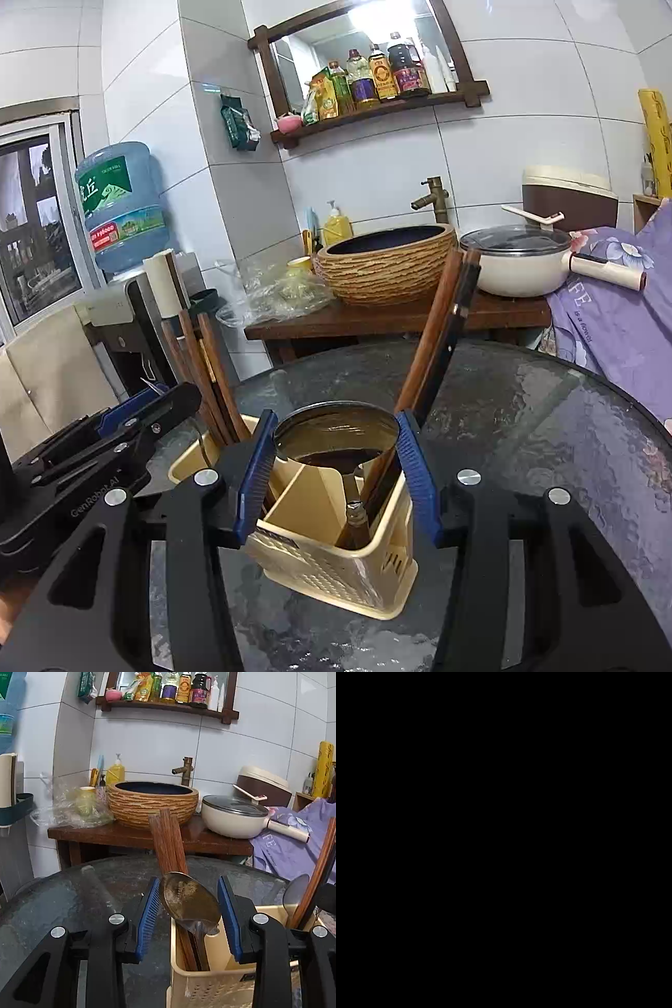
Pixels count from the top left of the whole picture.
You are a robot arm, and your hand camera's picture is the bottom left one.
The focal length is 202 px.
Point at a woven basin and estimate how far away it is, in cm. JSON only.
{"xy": [154, 802], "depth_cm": 68.0}
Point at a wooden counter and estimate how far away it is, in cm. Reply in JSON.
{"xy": [124, 834], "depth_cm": 68.3}
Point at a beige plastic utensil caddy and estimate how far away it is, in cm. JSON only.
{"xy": [207, 993], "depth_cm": 11.7}
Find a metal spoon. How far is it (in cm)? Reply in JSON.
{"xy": [190, 900], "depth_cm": 12.1}
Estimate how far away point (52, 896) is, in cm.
32.8
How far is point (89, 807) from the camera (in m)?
0.71
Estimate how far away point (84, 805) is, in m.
0.70
